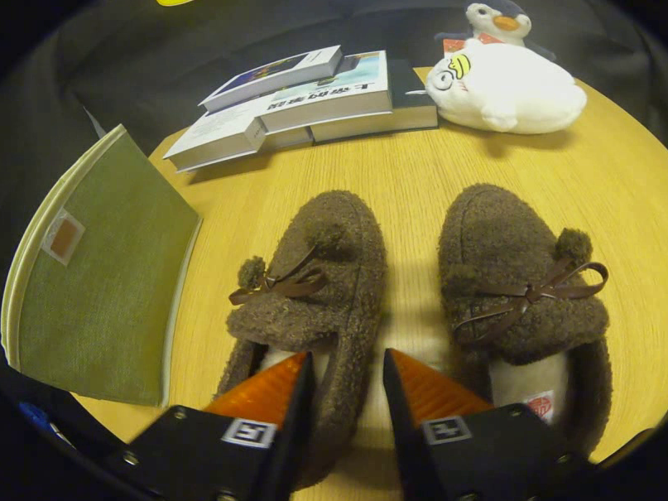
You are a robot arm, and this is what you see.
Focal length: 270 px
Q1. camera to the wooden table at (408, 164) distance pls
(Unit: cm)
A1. 26.3

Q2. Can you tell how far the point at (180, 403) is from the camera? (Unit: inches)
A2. 7.4

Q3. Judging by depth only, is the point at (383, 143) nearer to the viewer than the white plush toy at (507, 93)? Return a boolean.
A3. False

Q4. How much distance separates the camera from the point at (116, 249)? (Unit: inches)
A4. 7.3

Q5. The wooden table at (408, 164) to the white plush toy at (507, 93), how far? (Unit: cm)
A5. 14.5

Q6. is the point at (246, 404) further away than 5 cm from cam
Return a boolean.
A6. True

